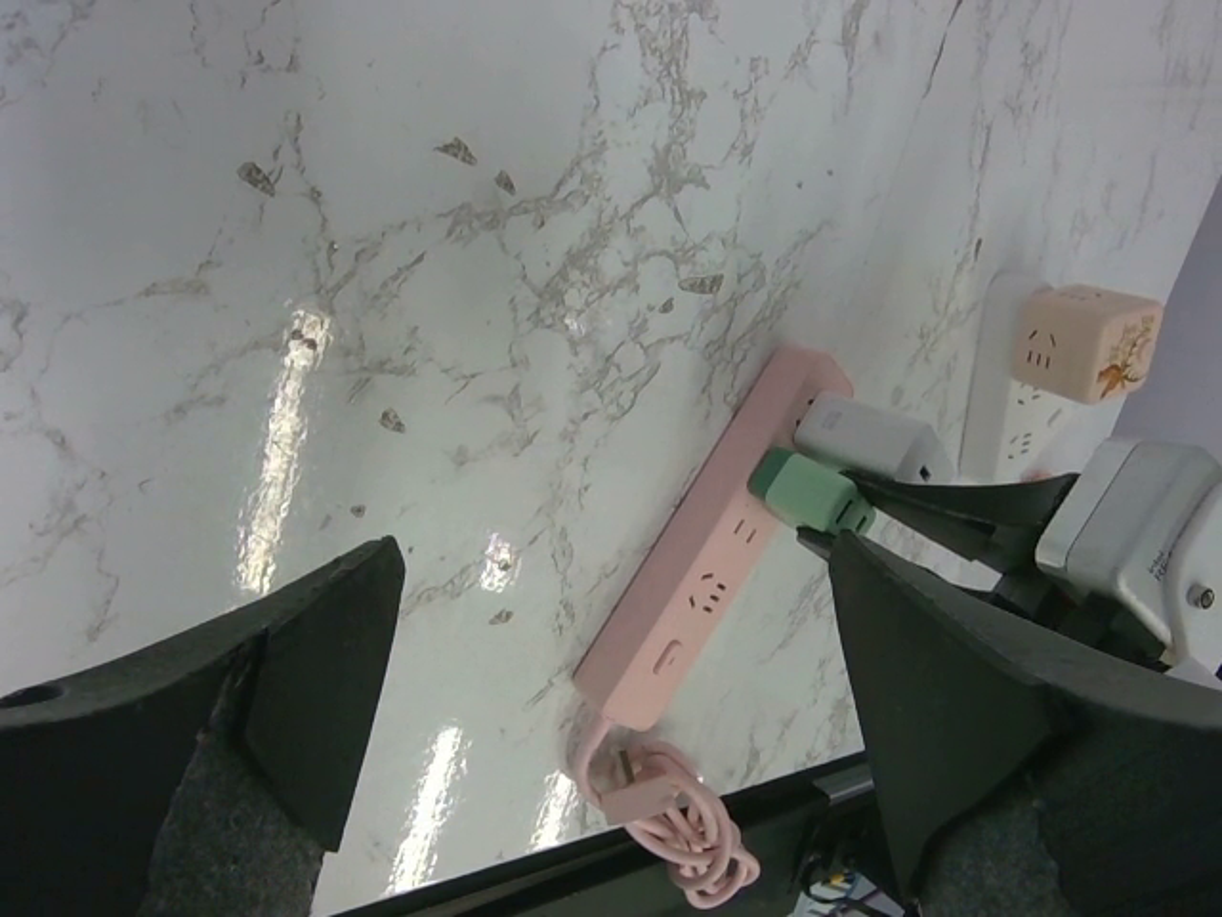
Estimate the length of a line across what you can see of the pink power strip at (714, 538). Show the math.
True span ≈ 19.9 cm
Edges: (605, 715), (828, 356)
Span in the image = √((828 − 605)² + (715 − 356)²) = 423 px
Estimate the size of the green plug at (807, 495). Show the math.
True span ≈ 5.7 cm
Edges: (756, 470), (869, 526)
Span in the image = √((869 − 756)² + (526 − 470)²) = 126 px
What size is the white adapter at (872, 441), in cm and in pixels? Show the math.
True span ≈ 7.2 cm
Edges: (804, 419), (953, 469)
Span in the image = √((953 − 804)² + (469 − 419)²) = 157 px
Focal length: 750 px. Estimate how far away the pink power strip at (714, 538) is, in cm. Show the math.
Distance from the camera = focal length × true span / span in the image = 750 × 19.9 / 423 = 35.3 cm
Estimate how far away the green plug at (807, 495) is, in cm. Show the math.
Distance from the camera = focal length × true span / span in the image = 750 × 5.7 / 126 = 33.9 cm
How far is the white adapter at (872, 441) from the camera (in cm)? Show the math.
Distance from the camera = focal length × true span / span in the image = 750 × 7.2 / 157 = 34.4 cm
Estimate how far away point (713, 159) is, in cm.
30.9
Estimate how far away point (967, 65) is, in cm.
39.7
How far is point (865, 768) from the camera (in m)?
0.64
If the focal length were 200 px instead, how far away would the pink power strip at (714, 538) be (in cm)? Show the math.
Distance from the camera = focal length × true span / span in the image = 200 × 19.9 / 423 = 9.4 cm
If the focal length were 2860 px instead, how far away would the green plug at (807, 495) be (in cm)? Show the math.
Distance from the camera = focal length × true span / span in the image = 2860 × 5.7 / 126 = 129.4 cm
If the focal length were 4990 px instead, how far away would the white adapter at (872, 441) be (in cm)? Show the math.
Distance from the camera = focal length × true span / span in the image = 4990 × 7.2 / 157 = 228.8 cm
